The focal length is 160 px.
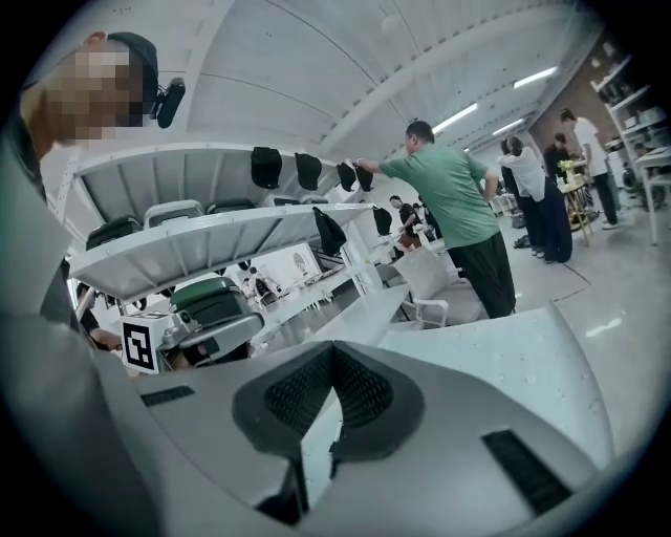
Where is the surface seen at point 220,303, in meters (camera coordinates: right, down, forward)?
(-0.450, 0.146, 0.532)

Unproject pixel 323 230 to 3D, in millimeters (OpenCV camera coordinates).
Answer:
(-64, -185, 801)

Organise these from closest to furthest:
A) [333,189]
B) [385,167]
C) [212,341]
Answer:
[212,341]
[385,167]
[333,189]

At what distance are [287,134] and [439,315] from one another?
8.737 ft

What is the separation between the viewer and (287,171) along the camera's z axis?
1.052 m

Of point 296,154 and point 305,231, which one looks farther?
point 305,231

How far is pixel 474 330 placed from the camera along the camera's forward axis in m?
0.440

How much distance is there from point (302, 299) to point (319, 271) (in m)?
3.477

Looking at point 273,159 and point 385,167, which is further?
point 385,167

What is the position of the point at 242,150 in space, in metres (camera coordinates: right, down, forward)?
(-0.490, -0.608, 0.653)

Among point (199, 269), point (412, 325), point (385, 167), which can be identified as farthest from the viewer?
point (412, 325)

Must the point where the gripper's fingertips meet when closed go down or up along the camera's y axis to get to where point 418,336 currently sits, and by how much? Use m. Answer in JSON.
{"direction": "down", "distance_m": 0.249}

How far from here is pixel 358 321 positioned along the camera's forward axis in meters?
1.162

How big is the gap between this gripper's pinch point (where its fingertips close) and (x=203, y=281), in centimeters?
66.0

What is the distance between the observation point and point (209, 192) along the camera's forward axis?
82.4 cm

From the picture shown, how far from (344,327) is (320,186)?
1.357 meters

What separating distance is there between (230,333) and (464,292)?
147.8cm

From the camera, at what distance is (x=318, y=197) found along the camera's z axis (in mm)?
1247

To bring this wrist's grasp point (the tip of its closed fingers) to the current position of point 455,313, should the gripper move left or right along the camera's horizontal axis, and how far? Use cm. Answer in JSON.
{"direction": "right", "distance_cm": 82.5}

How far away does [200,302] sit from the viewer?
1.571 ft

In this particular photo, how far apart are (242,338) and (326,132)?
9.262 feet

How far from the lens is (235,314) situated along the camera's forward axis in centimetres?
56.1

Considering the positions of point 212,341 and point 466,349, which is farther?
point 466,349

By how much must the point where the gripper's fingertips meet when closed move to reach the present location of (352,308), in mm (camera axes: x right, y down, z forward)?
(174, 370, 1429)

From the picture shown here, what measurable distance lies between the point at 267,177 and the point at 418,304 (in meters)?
1.307

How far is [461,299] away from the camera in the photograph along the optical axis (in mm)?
1009

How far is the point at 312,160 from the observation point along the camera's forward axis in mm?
851
